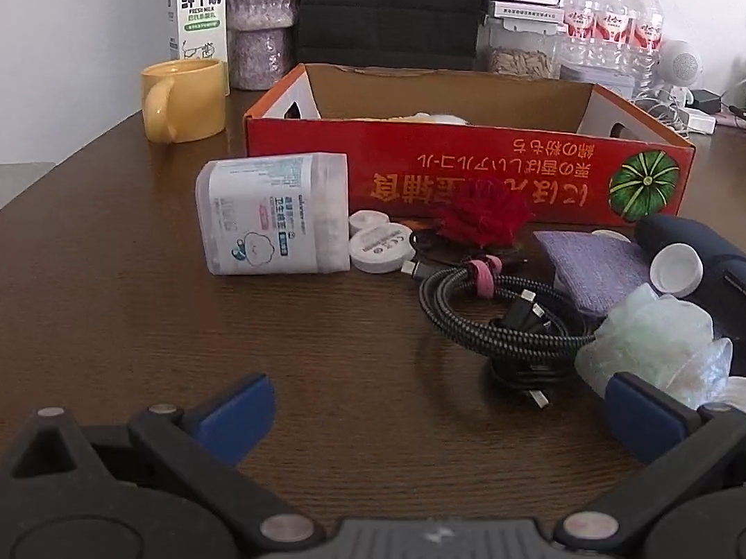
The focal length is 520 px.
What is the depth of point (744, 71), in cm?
83.0
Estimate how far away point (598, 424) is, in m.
0.210
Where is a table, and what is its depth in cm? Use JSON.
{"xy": [98, 286], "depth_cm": 26.3}
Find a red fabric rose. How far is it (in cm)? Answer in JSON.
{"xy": [490, 217], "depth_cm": 31.0}
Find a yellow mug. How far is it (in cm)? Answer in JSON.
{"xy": [184, 99], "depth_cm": 46.5}
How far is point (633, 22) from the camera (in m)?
0.747
